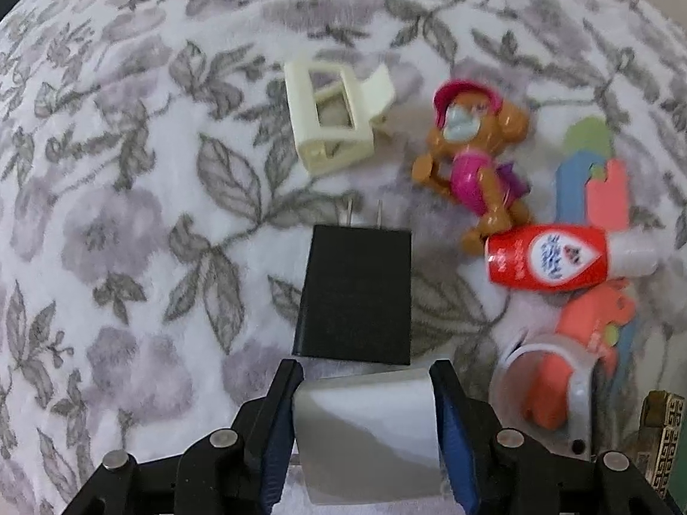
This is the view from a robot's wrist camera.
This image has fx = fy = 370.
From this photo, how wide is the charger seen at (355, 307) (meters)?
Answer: 0.04 meters
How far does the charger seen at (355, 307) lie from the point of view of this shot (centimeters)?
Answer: 13 centimeters
